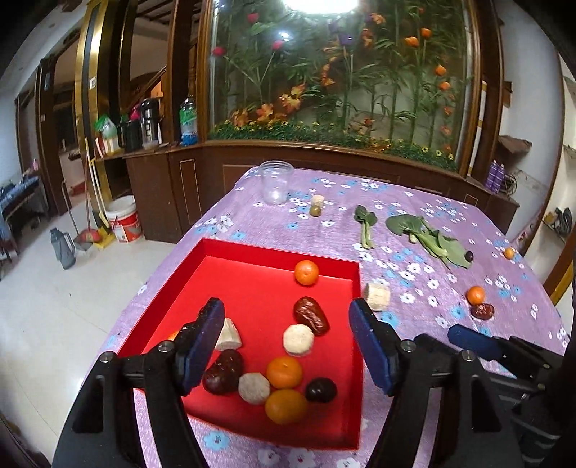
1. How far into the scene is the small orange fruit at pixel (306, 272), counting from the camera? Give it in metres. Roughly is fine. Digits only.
0.28
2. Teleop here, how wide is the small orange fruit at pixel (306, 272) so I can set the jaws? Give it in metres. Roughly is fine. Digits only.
0.03
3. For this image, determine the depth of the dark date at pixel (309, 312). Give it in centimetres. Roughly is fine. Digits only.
23
